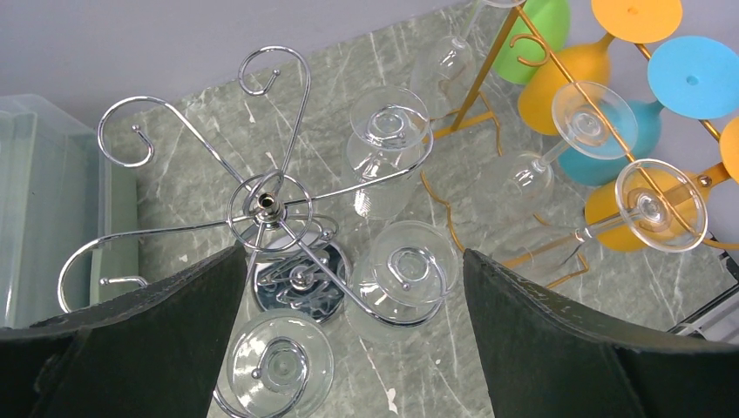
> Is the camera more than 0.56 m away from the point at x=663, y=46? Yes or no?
No.
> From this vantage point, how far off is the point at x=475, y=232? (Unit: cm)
60.6 cm.
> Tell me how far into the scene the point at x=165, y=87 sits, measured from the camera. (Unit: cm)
61.1 cm.
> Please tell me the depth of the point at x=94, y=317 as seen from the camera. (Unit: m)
0.079 m.
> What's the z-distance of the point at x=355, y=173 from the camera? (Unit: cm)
27.7 cm.
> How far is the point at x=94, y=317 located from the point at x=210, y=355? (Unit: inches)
1.8 in.
